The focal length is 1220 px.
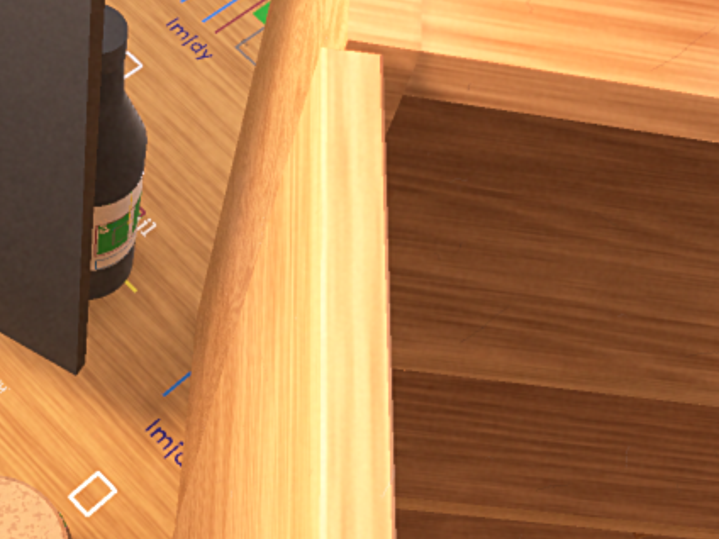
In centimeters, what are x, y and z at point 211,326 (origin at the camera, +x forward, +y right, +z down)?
(61.4, -7.5, 2.9)

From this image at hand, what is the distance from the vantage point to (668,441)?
60.1cm

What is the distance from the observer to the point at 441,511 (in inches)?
22.57

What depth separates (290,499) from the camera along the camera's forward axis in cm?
25.5

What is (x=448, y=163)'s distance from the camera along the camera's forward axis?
45.6 cm

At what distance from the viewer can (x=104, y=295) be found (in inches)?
29.86

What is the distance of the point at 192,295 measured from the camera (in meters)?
0.773

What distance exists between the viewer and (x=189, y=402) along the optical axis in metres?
0.726

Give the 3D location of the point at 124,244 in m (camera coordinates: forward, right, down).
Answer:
(0.717, -0.139, -0.015)

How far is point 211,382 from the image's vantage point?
1.843 feet

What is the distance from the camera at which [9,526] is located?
54.2 cm

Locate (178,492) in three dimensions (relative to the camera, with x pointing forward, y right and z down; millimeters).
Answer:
(710, -105, 130)
